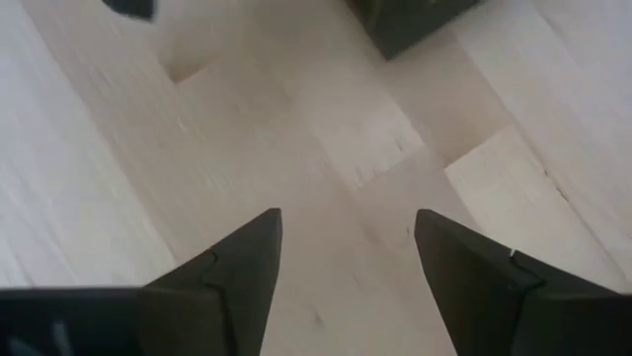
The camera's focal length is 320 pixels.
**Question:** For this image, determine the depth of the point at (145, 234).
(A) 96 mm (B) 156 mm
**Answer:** B

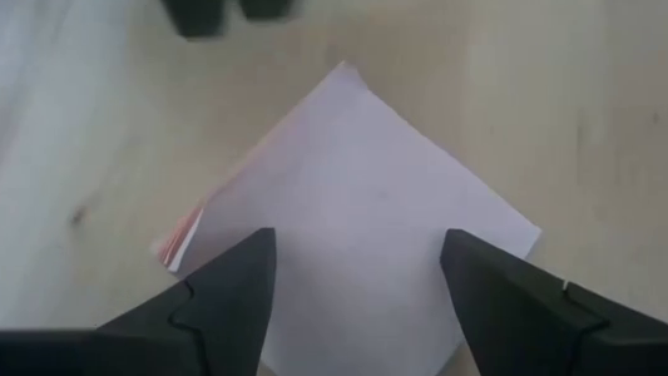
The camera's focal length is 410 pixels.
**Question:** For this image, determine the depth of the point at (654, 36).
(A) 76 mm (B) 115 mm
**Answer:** B

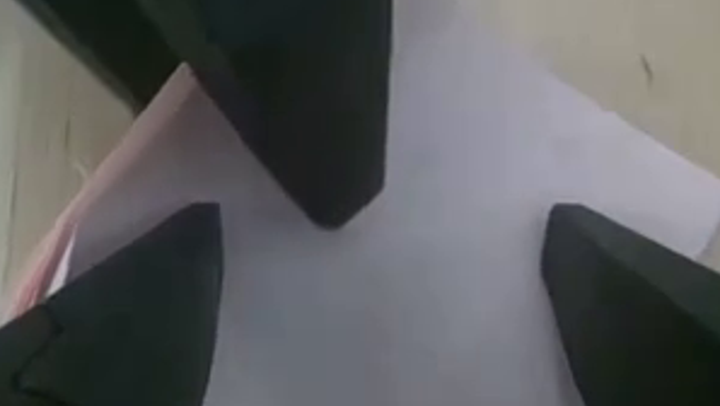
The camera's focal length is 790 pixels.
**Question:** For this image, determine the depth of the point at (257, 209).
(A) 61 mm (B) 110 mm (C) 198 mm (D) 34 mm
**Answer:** B

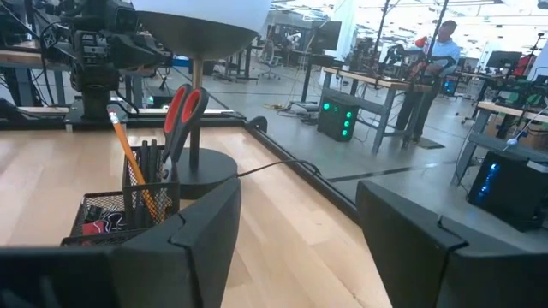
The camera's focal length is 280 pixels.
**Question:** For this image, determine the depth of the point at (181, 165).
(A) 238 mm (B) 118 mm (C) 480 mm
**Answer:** C

